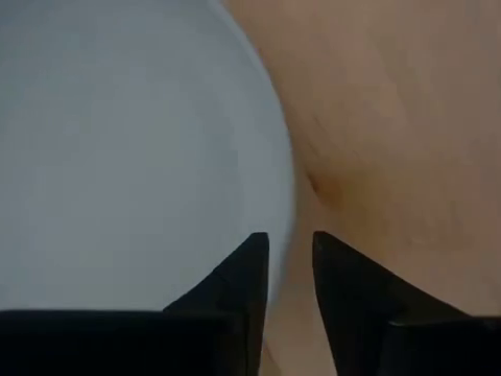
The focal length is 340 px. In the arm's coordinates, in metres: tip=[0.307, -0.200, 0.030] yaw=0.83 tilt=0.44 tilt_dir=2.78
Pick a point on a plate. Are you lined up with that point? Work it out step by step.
Plate: at (111, 166)
Going straight down, the gripper lands at: (304, 240)
Gap right in the picture ≈ -0.088 m
Gap up in the picture ≈ 0.034 m
Picture right, in the arm's axes = (cos(yaw), sin(yaw)) = (cos(0.83), sin(0.83)) = (0.675, 0.738)
Picture up, in the arm's axes = (-sin(yaw), cos(yaw)) = (-0.738, 0.675)
Move = gap right × picture right + gap up × picture up = -0.088 × (0.675, 0.738) + 0.034 × (-0.738, 0.675) = (-0.084, -0.042) m
Goal = tip + move = (0.307, -0.200) + (-0.084, -0.042) = (0.223, -0.242) m
Length of the move = √((-0.084)² + (-0.042)²) = 0.094 m
Lined up (within 0.02 m)? 0.094 ≥ 0.02, so no
